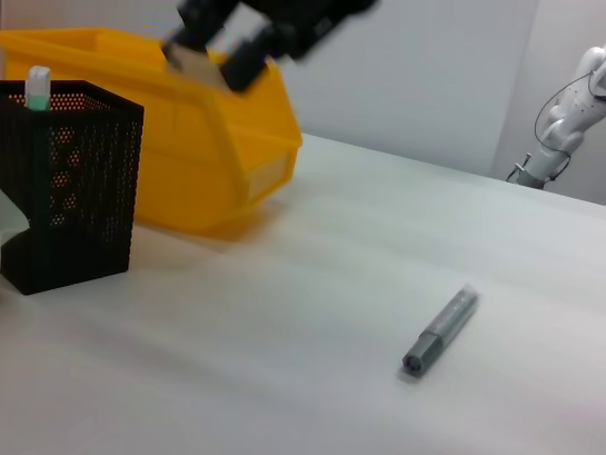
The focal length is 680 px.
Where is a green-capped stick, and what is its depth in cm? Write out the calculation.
Position in the image: (37, 87)
Edges: (37, 66), (37, 110)
Size in the image = 110 - 66 = 44 px
True size ~ 2.3 cm
Distance = focal length * true size / size in the image = 680 * 2.3 / 44 = 35.5 cm
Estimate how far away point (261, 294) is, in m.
0.437
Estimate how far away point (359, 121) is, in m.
0.886
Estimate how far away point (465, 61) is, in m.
0.826
